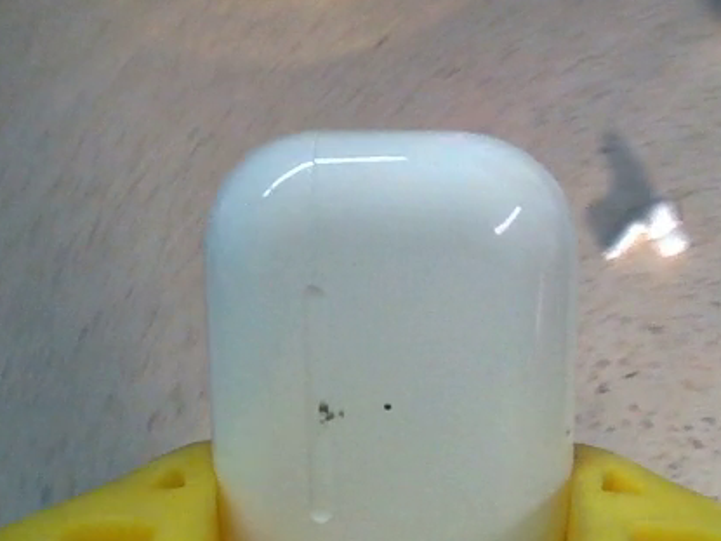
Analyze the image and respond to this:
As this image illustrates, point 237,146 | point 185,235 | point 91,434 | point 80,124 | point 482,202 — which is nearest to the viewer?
point 482,202

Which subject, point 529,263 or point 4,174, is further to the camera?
point 4,174

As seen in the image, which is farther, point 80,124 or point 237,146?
point 80,124

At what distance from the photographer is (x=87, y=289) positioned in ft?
0.955

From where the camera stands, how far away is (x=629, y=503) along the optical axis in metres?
0.071

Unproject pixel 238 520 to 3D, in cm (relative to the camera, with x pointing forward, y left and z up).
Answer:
(7.9, 1.4, -2.9)

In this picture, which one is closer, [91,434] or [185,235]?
[91,434]

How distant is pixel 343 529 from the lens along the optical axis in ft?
0.252

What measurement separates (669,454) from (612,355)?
0.039 metres

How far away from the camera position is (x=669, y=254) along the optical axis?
10.30 inches

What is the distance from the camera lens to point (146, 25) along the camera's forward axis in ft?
1.243

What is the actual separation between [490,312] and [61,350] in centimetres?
24.7

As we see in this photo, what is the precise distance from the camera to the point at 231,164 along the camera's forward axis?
31.6 centimetres

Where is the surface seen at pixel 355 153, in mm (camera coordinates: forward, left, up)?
(73, 1, 13)

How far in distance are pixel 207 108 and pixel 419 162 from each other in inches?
11.27

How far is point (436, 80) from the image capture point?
12.90 inches

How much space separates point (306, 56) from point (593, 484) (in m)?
0.309

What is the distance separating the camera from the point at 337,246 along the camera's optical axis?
0.071m

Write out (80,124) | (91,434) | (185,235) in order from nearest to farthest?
(91,434), (185,235), (80,124)

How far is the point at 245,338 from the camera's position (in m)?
0.074

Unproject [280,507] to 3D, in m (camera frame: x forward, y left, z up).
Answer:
(0.077, 0.009, -0.027)

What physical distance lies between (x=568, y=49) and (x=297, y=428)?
0.303 m

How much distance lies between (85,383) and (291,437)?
218mm
